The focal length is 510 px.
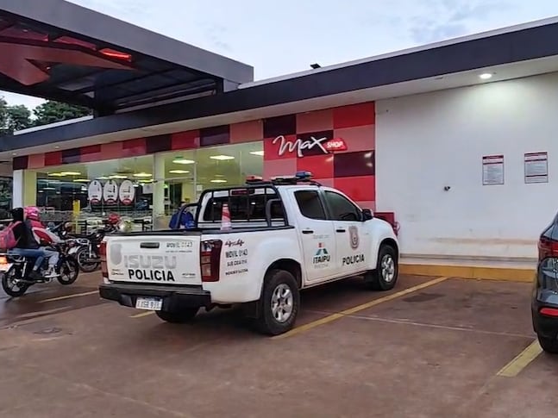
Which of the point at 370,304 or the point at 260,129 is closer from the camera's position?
the point at 370,304

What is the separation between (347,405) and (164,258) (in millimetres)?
2579

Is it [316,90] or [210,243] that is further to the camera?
[316,90]

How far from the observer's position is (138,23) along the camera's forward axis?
11225mm

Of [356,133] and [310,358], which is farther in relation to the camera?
[356,133]

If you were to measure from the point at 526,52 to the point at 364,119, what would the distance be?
3788mm

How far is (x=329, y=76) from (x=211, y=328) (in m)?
6.25

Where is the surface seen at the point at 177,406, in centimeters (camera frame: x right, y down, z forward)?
(-79, 152, 393)

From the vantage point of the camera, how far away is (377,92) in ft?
34.5

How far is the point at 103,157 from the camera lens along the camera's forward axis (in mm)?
17871

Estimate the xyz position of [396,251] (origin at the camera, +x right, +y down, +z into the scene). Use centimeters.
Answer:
(205, 74, 886)

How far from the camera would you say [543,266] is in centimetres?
434

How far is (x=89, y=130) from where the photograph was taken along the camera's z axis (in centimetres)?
1628

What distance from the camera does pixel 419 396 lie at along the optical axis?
398 cm

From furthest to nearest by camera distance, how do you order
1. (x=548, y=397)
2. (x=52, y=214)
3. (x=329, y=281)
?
(x=52, y=214) > (x=329, y=281) > (x=548, y=397)

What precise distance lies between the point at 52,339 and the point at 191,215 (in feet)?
16.3

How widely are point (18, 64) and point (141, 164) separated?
5101 mm

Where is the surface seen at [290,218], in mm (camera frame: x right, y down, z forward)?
(145, 122, 6522)

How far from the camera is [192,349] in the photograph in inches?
216

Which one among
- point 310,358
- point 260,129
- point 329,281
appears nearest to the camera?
point 310,358

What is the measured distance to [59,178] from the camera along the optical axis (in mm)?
20553

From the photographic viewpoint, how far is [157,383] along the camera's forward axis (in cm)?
444

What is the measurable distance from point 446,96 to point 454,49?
143 cm
